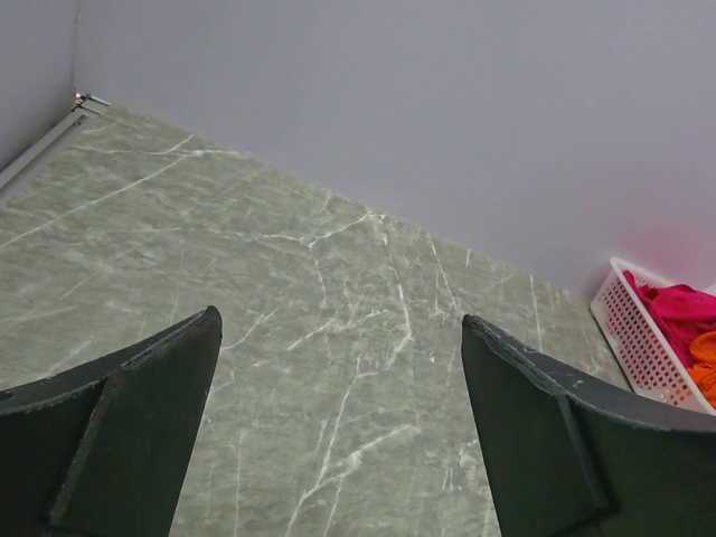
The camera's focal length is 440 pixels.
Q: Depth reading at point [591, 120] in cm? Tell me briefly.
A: Point [591, 120] sits about 65.6 centimeters away.
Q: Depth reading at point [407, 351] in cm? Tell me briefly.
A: Point [407, 351] sits about 55.3 centimeters away.
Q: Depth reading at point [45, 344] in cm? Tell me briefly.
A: Point [45, 344] sits about 36.1 centimeters away.
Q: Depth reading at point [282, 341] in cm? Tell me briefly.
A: Point [282, 341] sits about 47.4 centimeters away.
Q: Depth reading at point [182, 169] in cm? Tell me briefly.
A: Point [182, 169] sits about 59.2 centimeters away.
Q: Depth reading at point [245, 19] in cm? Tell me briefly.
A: Point [245, 19] sits about 56.6 centimeters away.
